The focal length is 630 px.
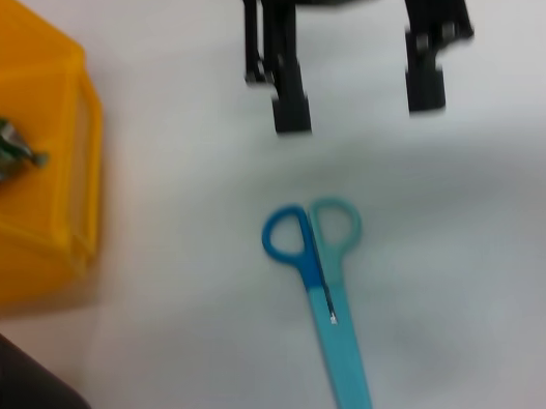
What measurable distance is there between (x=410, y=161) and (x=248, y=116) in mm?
107

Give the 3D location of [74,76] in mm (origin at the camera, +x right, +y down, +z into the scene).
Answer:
(-111, -72, 353)

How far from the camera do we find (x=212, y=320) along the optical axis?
32.3cm

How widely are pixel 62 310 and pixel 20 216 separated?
0.231 ft

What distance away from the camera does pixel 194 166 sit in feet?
1.265

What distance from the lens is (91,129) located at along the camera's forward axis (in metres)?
0.367

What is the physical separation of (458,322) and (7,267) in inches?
8.53

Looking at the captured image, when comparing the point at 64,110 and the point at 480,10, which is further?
the point at 480,10

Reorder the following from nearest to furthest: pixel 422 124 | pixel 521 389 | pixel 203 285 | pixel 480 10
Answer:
pixel 521 389
pixel 203 285
pixel 422 124
pixel 480 10

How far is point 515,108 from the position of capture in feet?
1.240

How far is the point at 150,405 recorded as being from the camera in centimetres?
30.2

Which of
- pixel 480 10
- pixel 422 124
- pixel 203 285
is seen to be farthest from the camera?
pixel 480 10

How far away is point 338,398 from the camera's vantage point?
0.288 m

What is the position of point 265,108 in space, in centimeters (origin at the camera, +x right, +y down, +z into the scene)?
(-0.5, -6.2, 40.5)

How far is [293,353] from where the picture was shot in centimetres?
30.7

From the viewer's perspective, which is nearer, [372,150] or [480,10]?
[372,150]

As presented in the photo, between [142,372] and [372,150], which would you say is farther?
[372,150]

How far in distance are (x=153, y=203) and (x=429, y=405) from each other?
18.9cm

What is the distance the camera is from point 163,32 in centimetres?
46.3

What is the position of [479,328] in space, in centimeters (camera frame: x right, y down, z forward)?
(9.8, 5.9, 30.2)

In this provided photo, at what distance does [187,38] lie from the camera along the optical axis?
45.6cm

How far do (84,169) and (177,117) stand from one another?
8.9cm
